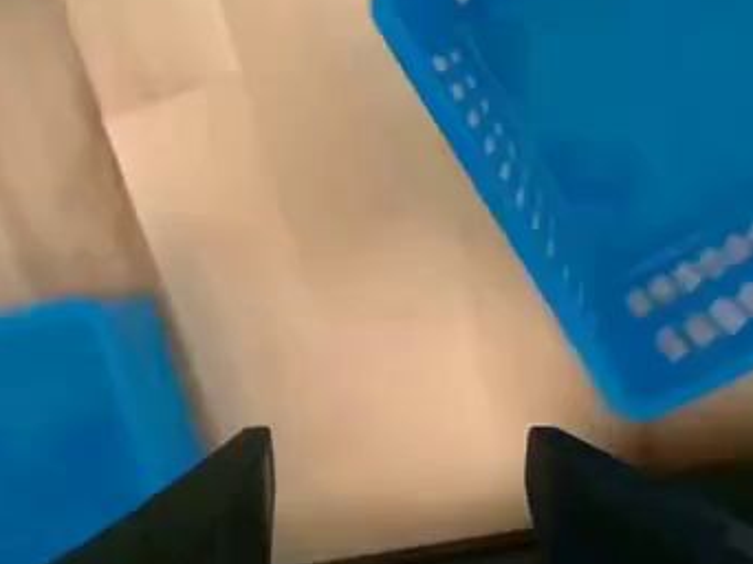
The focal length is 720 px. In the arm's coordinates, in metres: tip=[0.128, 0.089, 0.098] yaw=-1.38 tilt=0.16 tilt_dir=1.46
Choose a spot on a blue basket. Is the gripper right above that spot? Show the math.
Blue basket: at (740, 104)
Going straight down, the gripper lands at: (438, 277)
Error right in the picture ≈ 0.079 m
Error up in the picture ≈ 0.051 m
Picture right, in the arm's axes = (cos(yaw), sin(yaw)) = (cos(-1.38), sin(-1.38)) = (0.190, -0.982)
Picture up, in the arm's axes = (-sin(yaw), cos(yaw)) = (0.982, 0.190)
Move = error right · picture right + error up · picture up = 0.079 · (0.190, -0.982) + 0.051 · (0.982, 0.190) = (0.065, -0.068) m
New position = tip + move = (0.128, 0.089) + (0.065, -0.068) = (0.193, 0.021) m
Length of the move = √(0.065² + (-0.068)²) = 0.094 m
Lined up (within 0.02 m)? 0.094 ≥ 0.02, so no
